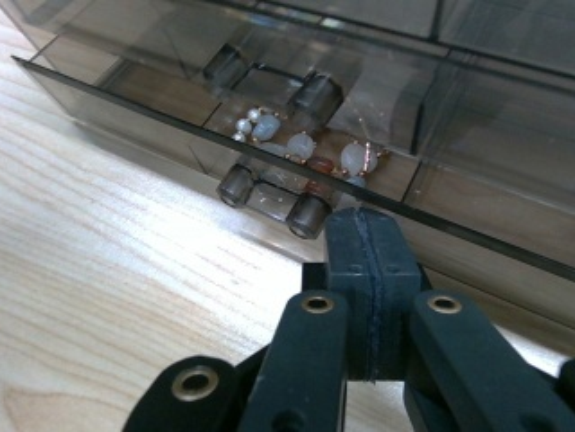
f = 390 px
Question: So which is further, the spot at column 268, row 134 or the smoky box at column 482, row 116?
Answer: The spot at column 268, row 134 is further.

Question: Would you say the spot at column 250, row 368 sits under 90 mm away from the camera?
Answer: Yes

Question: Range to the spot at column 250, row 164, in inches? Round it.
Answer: I'd estimate 5 in.

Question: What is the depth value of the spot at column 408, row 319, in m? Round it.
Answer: About 0.07 m from the camera.

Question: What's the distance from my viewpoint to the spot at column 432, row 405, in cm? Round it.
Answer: 6 cm.

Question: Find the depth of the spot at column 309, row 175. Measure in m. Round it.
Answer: Close to 0.10 m.

